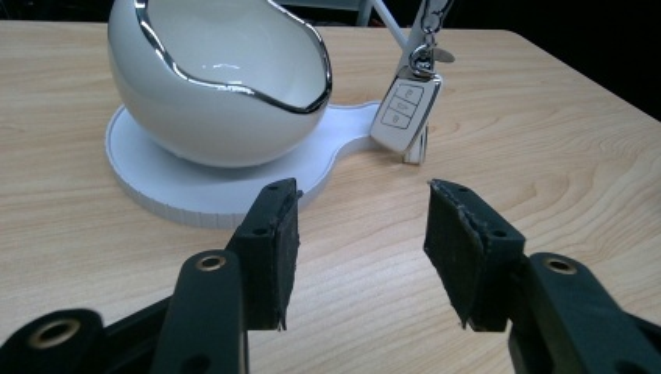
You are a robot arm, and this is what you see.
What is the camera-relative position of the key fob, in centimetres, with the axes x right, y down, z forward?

(5.4, -5.2, 26.5)

